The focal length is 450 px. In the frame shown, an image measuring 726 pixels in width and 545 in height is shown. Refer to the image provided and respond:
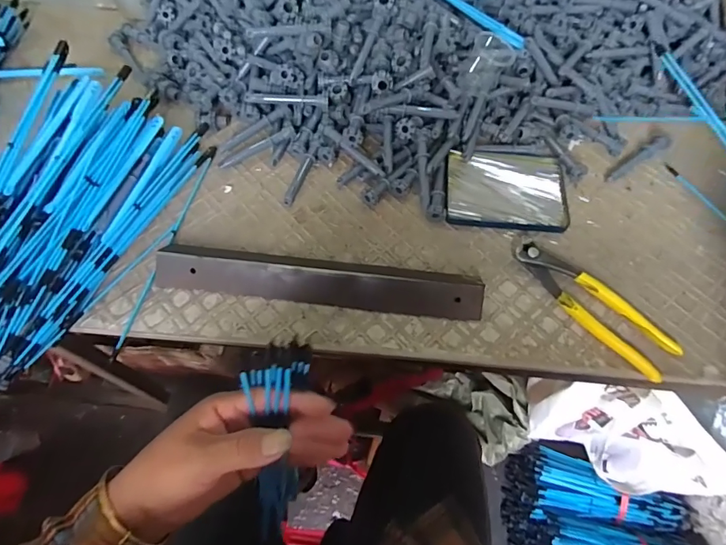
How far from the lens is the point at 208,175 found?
50.9 centimetres

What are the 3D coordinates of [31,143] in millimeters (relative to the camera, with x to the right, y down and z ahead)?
(-307, -119, 409)

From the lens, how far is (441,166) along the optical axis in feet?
1.66

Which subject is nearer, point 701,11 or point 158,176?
point 158,176

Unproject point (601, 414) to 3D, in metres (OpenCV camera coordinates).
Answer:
(0.410, 0.243, 0.799)

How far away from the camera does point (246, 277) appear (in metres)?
0.43

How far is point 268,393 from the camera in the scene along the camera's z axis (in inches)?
11.68

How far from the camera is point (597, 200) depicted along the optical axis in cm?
50.5

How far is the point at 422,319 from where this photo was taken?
0.44 meters

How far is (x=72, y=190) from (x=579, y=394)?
811 millimetres

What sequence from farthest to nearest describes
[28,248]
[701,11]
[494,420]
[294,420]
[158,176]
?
[494,420]
[701,11]
[158,176]
[28,248]
[294,420]

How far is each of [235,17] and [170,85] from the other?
0.12 meters

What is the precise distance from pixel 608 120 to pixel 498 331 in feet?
1.02

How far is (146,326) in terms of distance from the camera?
0.43 metres

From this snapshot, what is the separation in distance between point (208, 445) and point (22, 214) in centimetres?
28.1

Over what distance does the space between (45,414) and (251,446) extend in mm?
1023

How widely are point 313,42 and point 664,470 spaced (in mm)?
813

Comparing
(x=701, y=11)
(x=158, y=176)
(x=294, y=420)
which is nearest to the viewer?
(x=294, y=420)

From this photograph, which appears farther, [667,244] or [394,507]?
[394,507]

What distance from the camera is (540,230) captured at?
0.49 meters

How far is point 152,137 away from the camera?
0.47 meters

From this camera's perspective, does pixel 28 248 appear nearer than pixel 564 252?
Yes

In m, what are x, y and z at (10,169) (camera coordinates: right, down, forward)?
(-0.316, -0.092, 0.394)
